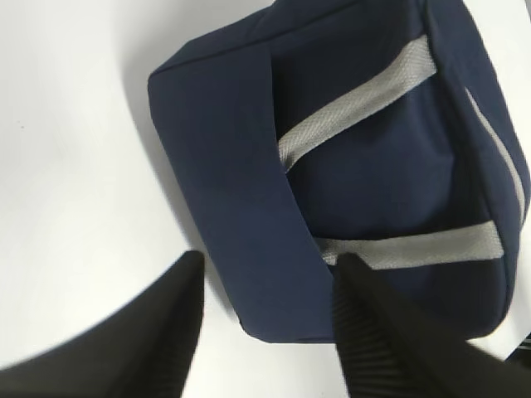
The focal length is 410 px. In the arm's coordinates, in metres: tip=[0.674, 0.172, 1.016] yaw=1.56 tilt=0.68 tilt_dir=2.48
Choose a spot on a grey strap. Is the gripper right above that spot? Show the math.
Grey strap: pixel (476, 242)
Spot straight below the gripper: (130, 262)
Gap right in the picture ≈ 0.109 m
Gap up in the picture ≈ 0.017 m
Picture right, in the arm's axes = (cos(yaw), sin(yaw)) = (cos(1.56), sin(1.56)) = (0.011, 1.000)
Picture up, in the arm's axes = (-sin(yaw), cos(yaw)) = (-1.000, 0.011)
Move = gap right × picture right + gap up × picture up = 0.109 × (0.011, 1.000) + 0.017 × (-1.000, 0.011) = (-0.016, 0.109) m
Target = tip + move = (0.674, 0.172) + (-0.016, 0.109) = (0.658, 0.281) m
Distance to move = √((-0.016)² + 0.109²) = 0.110 m
Lined up (within 0.02 m)? 0.110 ≥ 0.02, so no
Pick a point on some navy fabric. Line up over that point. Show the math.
Navy fabric: pixel (417, 169)
Spot straight below the gripper: (130, 262)
Gap right in the picture ≈ 0.084 m
Gap up in the picture ≈ 0.049 m
Picture right, in the arm's axes = (cos(yaw), sin(yaw)) = (cos(1.56), sin(1.56)) = (0.011, 1.000)
Picture up, in the arm's axes = (-sin(yaw), cos(yaw)) = (-1.000, 0.011)
Move = gap right × picture right + gap up × picture up = 0.084 × (0.011, 1.000) + 0.049 × (-1.000, 0.011) = (-0.048, 0.085) m
Target = tip + move = (0.674, 0.172) + (-0.048, 0.085) = (0.626, 0.257) m
Distance to move = √((-0.048)² + 0.085²) = 0.098 m
Already lined up (within 0.02 m)? 0.098 ≥ 0.02, so no
